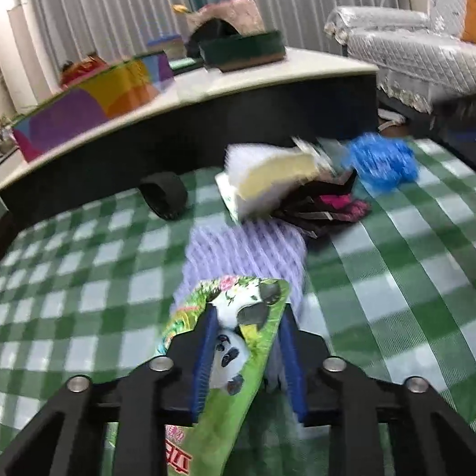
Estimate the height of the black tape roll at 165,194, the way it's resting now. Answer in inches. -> 1.6 in
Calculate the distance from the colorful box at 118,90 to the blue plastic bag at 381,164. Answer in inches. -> 12.9 in
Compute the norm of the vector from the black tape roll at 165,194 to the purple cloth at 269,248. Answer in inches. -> 5.3 in
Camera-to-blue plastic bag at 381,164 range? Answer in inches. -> 9.7 in
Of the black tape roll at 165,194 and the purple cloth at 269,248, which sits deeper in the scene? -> The black tape roll
